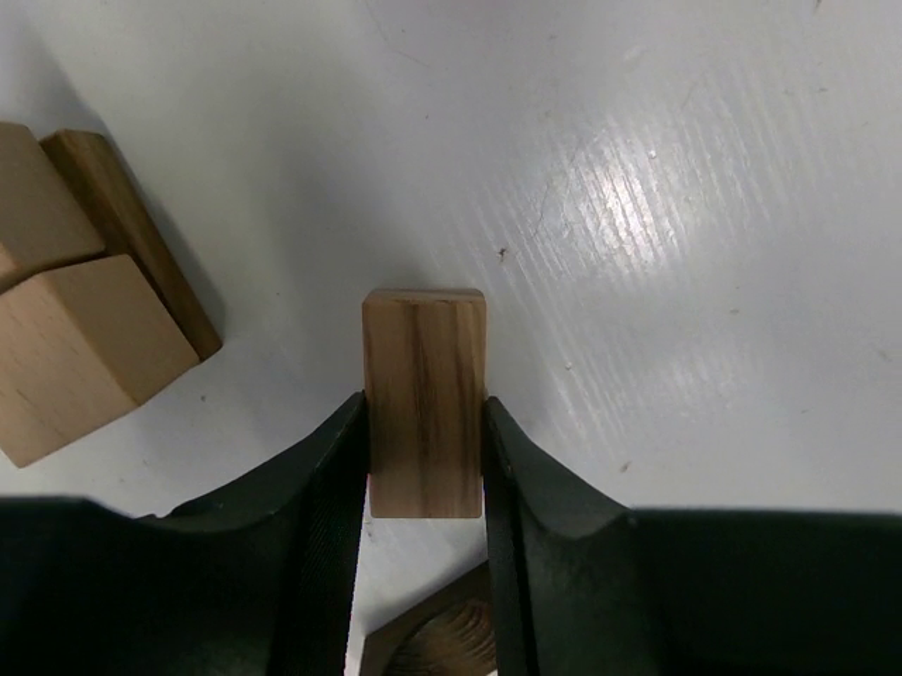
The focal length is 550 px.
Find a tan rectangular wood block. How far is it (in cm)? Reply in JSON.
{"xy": [424, 337], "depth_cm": 13.0}
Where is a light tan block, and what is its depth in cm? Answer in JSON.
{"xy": [48, 233], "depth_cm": 10.7}
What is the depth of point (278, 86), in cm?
12.9
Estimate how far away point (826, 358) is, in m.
0.15
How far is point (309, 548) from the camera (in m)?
0.08
